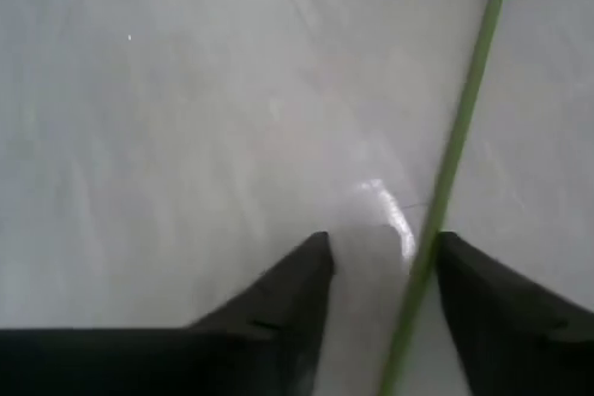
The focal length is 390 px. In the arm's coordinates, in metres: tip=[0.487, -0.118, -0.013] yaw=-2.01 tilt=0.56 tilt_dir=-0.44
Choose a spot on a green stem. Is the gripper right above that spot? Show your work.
Green stem: at (423, 263)
Where the gripper would land: (385, 250)
Error right in the image ≈ 0.009 m
Error up in the image ≈ -0.003 m
Image right, in the arm's axes = (cos(yaw), sin(yaw)) = (cos(-2.01), sin(-2.01)) = (-0.425, -0.905)
Image up, in the arm's axes = (-sin(yaw), cos(yaw)) = (0.905, -0.425)
Move = error right * image right + error up * image up = 0.009 * (-0.425, -0.905) + (-0.003) * (0.905, -0.425) = (-0.007, -0.007) m
Goal = tip + move = (0.487, -0.118) + (-0.007, -0.007) = (0.480, -0.125) m
Distance to move = sqrt((-0.007)^2 + (-0.007)^2) = 0.010 m
Lined up (within 0.02 m)? 0.010 < 0.02, so yes
